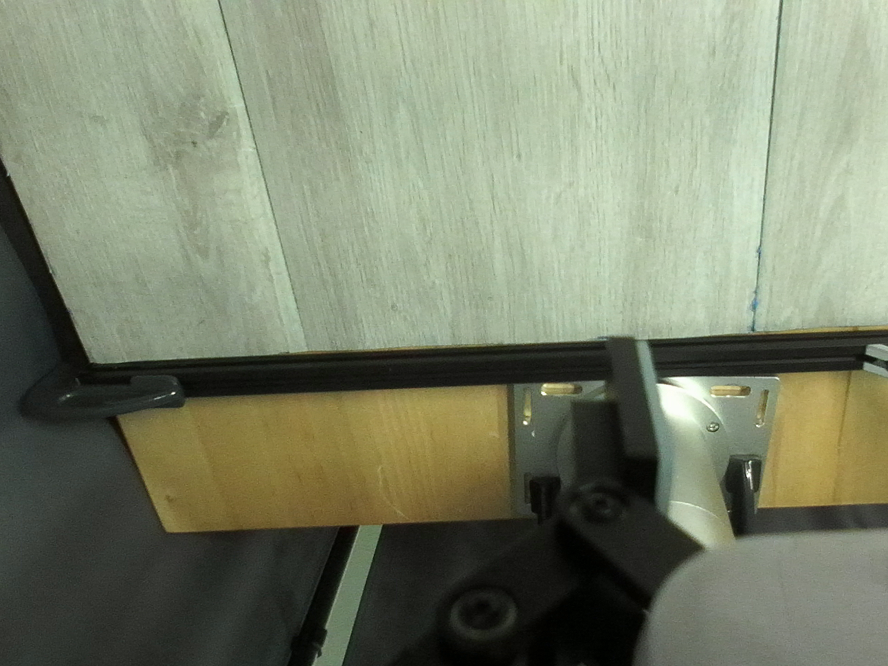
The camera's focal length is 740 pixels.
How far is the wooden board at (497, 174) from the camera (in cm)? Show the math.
Physical size: about 30.4 cm
Edges: (266, 174), (763, 174)
Size in pixels = 763 - 266 = 497 px
Distance = focal length * physical size / size in pixels = 740 * 30.4 / 497 = 45.3 cm
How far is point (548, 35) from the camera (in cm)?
41.4
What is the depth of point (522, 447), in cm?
55.2
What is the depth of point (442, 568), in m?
0.84
